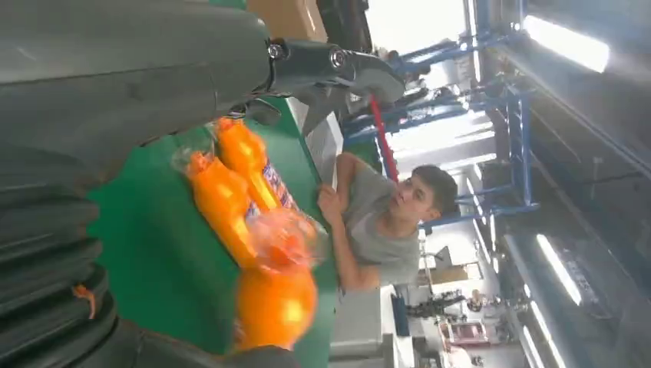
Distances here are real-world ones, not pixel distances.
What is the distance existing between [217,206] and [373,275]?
27.92 inches

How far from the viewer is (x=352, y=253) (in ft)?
3.455

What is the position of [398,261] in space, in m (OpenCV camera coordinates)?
(0.238, 0.239, 1.048)

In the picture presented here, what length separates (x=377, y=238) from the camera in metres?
1.051

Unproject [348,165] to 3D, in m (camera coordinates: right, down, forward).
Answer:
(0.096, -0.073, 1.205)

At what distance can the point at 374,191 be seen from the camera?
1127 millimetres

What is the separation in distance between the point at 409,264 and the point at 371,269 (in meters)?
0.128

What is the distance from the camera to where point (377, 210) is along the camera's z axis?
1.081 meters

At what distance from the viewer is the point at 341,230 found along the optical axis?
100.5 cm

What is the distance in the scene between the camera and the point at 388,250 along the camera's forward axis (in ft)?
3.418

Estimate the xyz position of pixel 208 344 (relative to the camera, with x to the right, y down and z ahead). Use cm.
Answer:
(-13.6, 18.9, 39.4)

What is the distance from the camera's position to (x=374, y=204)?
1097 millimetres

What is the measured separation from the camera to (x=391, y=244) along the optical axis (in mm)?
1041

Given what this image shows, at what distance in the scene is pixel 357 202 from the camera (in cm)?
112.9
